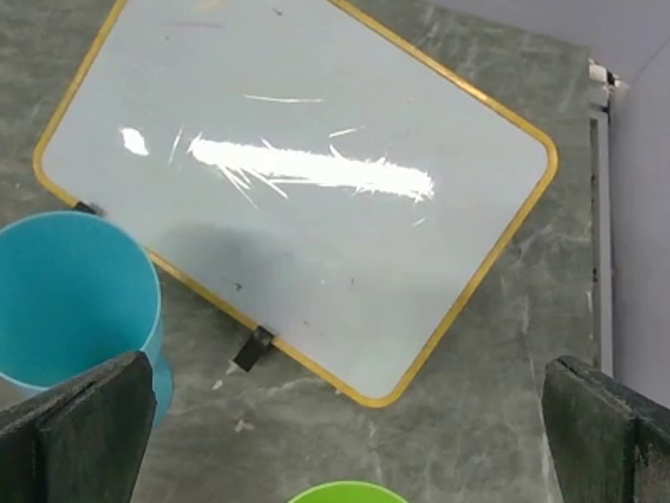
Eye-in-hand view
Checking: how far is point (633, 230) from my camera right now?
=> 56.7 centimetres.
Now find how far point (342, 438) is from point (62, 326).
=> 19.6 centimetres.
Find out if point (62, 326) is farther than 10 centimetres from the camera
=> Yes.
Find the distance between point (290, 76) and the camera.
=> 43.1 centimetres.
